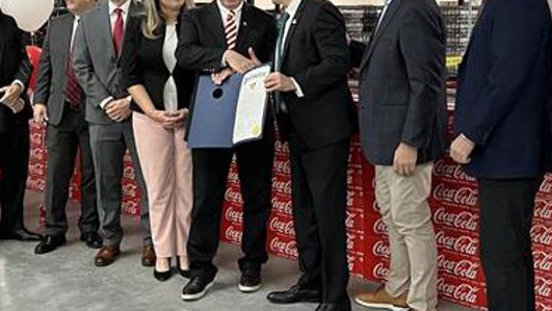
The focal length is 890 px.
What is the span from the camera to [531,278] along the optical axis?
331 centimetres

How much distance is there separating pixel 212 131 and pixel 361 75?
2.80ft

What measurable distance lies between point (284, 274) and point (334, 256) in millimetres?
868

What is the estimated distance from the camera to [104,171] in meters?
5.13

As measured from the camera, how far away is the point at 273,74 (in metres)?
3.90

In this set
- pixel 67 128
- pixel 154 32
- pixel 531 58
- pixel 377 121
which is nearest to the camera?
pixel 531 58

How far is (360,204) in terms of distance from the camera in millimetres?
4699

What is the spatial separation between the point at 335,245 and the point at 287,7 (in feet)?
3.62

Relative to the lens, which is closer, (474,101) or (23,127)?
(474,101)

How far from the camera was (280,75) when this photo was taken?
3.90 metres

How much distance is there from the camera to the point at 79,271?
16.5 ft

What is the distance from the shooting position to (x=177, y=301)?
448cm

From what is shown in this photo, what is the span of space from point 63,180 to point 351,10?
10.1 meters

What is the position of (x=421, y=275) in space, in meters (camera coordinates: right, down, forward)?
(0.64, 0.52, 3.87)

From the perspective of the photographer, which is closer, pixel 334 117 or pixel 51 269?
pixel 334 117

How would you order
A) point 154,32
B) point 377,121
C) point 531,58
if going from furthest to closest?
point 154,32 → point 377,121 → point 531,58

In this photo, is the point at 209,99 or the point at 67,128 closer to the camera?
the point at 209,99

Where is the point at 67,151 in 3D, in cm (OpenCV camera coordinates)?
(-126, -3, 546)

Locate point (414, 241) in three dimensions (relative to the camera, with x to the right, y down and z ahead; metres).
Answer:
(0.60, 0.38, 3.86)

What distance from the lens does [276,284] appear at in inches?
185

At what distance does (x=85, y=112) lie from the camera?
17.1 ft

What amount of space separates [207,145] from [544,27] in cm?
177

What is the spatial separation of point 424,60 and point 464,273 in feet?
4.15
